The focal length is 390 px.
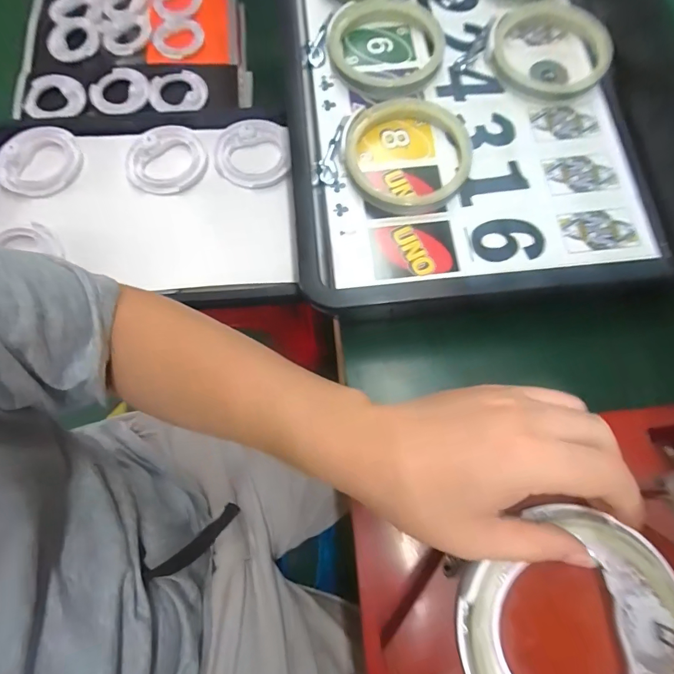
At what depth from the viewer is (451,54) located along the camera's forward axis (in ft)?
1.506

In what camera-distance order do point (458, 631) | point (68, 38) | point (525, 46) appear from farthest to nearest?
point (68, 38) > point (525, 46) > point (458, 631)

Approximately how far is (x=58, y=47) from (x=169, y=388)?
4.402ft

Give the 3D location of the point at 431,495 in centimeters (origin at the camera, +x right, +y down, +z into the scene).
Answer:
(4.7, 7.7, 18.1)

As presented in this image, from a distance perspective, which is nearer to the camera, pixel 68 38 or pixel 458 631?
pixel 458 631

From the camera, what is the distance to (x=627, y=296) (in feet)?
0.966

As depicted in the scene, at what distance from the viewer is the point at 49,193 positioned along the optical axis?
719 mm

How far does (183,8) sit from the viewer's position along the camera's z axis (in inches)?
50.43

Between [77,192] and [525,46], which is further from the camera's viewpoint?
[77,192]

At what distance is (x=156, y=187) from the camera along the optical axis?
704 mm

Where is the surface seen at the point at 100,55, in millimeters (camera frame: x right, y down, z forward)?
(-626, -749, 1198)

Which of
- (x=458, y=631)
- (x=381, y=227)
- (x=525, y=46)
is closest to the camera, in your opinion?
(x=458, y=631)

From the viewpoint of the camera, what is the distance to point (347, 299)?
0.961 ft

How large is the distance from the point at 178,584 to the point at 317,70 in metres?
0.544

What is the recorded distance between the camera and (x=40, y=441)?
30.5cm

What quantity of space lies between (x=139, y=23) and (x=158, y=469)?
1.286 m

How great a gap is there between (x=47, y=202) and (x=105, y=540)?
626 mm

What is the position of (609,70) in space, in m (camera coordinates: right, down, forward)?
(0.303, -0.290, 0.434)

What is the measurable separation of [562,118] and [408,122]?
0.164 m

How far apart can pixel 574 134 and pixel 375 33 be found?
10.03 inches

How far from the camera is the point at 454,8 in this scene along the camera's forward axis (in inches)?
19.33

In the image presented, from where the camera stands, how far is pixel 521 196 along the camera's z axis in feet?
1.297

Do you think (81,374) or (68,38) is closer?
(81,374)
